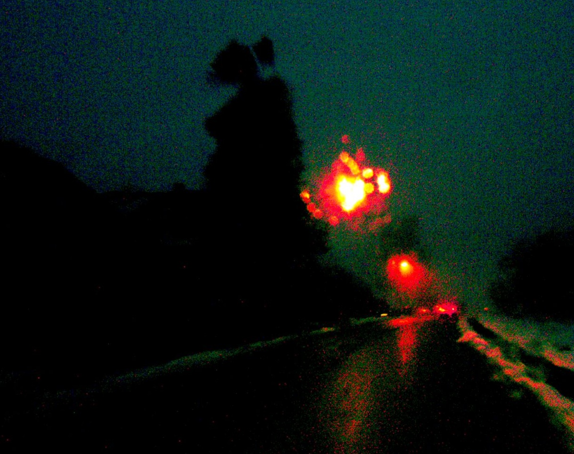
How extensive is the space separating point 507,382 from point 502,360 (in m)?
1.93

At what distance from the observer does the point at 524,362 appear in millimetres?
8259

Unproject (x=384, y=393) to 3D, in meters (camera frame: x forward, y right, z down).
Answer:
(6.93, 1.51, 2.59)

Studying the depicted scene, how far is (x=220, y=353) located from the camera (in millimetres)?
12766

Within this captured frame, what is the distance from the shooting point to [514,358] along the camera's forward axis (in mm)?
8751

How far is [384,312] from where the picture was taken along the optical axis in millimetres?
48572

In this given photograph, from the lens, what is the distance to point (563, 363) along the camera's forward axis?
25.9 feet

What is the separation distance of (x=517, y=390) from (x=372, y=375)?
3.15 meters

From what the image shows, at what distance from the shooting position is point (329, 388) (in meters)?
7.40

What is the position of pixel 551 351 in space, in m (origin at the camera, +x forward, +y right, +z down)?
(9.24, 6.01, 2.73)

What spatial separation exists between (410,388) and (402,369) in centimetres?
198

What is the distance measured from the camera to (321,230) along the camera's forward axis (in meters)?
36.4

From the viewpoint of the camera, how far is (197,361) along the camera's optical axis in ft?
37.8

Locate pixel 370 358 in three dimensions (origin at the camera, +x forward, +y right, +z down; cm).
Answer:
(1105, 205, 321)

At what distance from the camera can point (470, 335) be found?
49.0 feet
